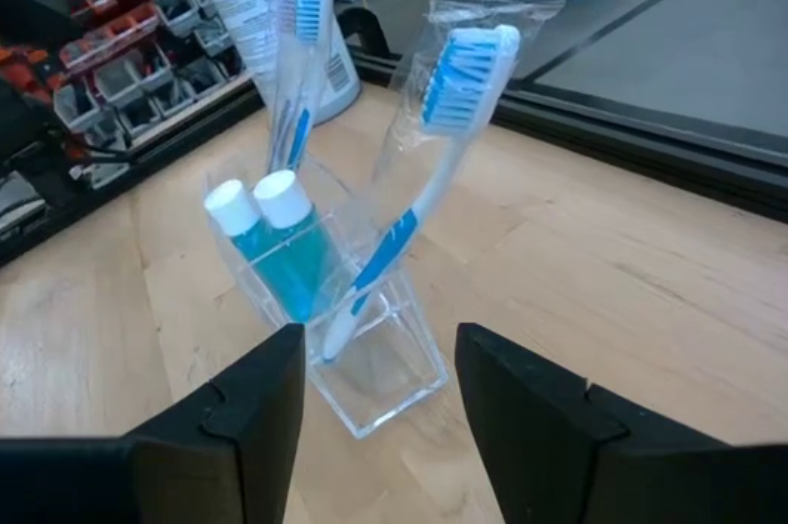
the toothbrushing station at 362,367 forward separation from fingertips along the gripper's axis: 4.9 inches
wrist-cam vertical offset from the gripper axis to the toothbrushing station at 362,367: 3.5 inches down
